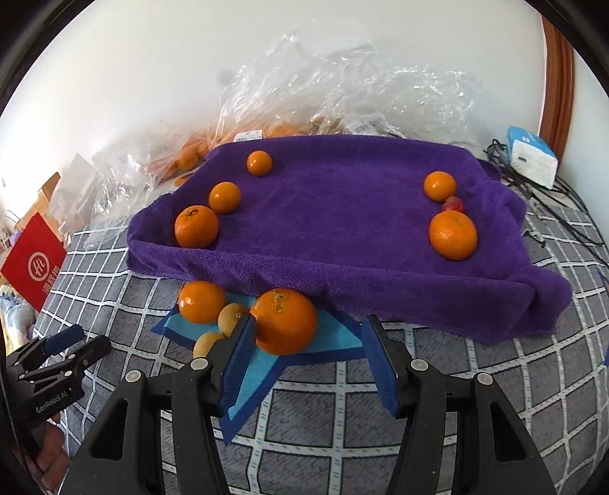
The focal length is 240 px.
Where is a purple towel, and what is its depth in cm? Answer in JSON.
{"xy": [342, 213], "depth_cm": 20.9}
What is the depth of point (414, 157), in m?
0.24
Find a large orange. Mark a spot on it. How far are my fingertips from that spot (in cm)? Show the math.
Where the fingertips would meet: at (311, 324), depth ≈ 12.9 cm
Large orange: at (284, 322), depth ≈ 11.8 cm
Forward = object depth - fingertip depth = 11.8 - 12.9 = -1.1 cm
Right of the fingertips ≈ -1.4 cm
Down from the fingertips ≈ -0.4 cm
Straight-line distance = sqrt(forward^2 + right^2 + down^2) = sqrt((-1.1)^2 + (-1.4)^2 + (-0.4)^2) = 1.8 cm
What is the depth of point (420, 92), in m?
0.26
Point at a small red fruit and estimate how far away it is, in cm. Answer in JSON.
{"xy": [452, 204], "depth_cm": 17.3}
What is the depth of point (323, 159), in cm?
27.2
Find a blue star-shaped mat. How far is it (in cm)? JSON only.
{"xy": [263, 365], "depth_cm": 13.4}
